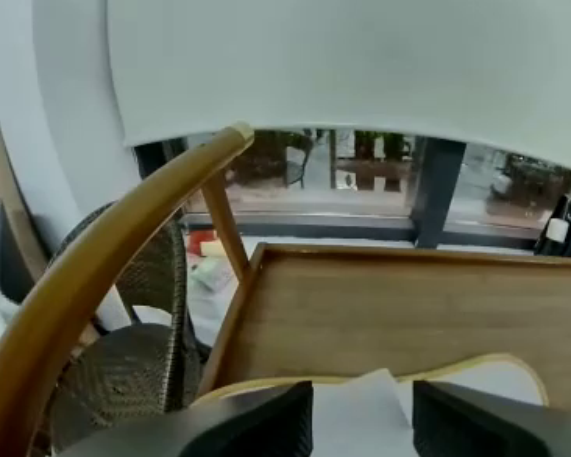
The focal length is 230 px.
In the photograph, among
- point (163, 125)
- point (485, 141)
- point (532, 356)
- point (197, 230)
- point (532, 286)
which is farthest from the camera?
point (197, 230)

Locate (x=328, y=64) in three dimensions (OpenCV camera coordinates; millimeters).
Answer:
(70, -351, 464)

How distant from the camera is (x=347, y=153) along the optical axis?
879 millimetres

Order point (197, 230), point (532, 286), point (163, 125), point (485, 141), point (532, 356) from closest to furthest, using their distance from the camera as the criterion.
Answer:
point (532, 356)
point (532, 286)
point (485, 141)
point (163, 125)
point (197, 230)

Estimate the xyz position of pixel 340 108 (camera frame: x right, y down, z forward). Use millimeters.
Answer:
(109, -271, 503)

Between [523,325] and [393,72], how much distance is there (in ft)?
1.713

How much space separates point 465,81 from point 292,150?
0.667m

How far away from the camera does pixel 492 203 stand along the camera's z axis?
79.5 cm

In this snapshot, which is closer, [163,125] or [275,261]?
[275,261]

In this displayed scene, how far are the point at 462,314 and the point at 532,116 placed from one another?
23.08 inches

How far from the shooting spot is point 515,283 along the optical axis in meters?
0.179

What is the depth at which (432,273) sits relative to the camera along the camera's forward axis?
214mm

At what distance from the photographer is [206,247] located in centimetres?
79.9

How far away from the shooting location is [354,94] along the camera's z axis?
0.480 m

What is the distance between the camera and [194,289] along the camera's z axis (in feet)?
2.191

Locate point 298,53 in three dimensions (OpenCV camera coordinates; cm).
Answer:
(0.7, -37.3, 46.9)

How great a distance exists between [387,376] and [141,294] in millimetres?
604

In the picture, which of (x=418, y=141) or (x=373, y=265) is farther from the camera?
(x=418, y=141)

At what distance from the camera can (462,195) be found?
2.751 feet

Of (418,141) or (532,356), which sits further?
(418,141)

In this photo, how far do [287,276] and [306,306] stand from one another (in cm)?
4.3

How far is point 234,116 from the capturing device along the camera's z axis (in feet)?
1.872

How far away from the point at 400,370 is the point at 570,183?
1163mm
